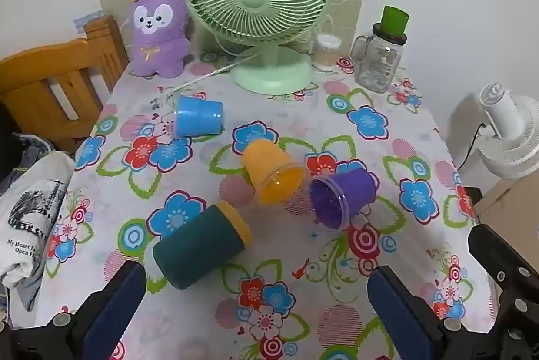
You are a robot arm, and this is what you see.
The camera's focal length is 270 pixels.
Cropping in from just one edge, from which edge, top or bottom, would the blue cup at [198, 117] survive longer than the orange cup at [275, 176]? bottom
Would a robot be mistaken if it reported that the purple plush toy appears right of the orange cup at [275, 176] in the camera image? yes
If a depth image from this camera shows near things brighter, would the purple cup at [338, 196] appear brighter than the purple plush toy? yes
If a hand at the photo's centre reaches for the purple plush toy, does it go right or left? left
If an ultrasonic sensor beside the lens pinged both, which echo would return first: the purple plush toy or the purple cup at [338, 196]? the purple cup
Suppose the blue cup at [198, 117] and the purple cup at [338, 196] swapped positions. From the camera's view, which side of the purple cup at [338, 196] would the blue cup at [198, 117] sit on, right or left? right
